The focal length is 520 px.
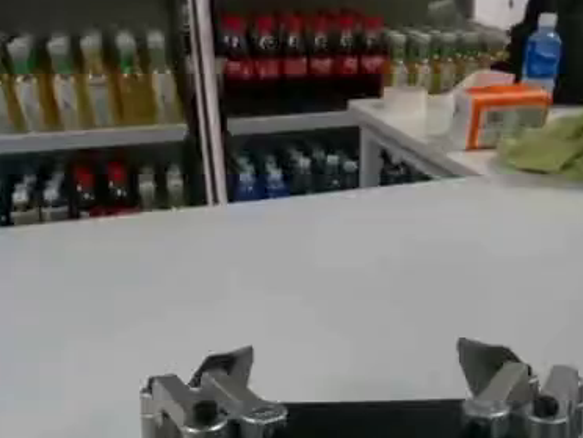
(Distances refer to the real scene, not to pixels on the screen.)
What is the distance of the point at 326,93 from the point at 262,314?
1091 millimetres

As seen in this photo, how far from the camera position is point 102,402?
1.101ft

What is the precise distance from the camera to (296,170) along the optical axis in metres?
1.44

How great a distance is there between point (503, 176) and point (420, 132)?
0.28 metres

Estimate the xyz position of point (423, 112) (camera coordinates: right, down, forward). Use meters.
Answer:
(0.294, -0.234, 1.134)

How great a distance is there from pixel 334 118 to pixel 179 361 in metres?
1.09

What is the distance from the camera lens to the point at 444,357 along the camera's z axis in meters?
0.36

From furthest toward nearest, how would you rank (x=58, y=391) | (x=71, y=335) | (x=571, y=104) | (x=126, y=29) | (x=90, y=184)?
(x=126, y=29) → (x=90, y=184) → (x=571, y=104) → (x=71, y=335) → (x=58, y=391)

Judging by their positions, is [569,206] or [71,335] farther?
[569,206]

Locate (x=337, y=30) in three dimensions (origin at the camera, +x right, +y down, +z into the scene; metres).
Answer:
(0.124, -0.489, 1.373)

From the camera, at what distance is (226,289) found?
0.46 m

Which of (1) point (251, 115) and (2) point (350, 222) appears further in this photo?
(1) point (251, 115)

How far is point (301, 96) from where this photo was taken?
4.641 feet

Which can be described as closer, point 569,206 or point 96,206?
point 569,206

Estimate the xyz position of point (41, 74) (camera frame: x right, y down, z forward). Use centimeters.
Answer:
(-56.4, -32.5, 125.9)

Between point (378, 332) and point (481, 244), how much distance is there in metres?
0.20

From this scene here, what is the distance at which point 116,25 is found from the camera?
1552 millimetres

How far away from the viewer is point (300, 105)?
1403mm

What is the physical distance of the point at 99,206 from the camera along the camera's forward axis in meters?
1.35

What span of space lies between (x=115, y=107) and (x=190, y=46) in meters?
0.26

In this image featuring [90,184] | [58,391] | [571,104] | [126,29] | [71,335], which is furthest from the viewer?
[126,29]

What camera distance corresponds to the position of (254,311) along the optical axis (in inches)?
16.71

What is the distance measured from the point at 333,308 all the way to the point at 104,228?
292mm
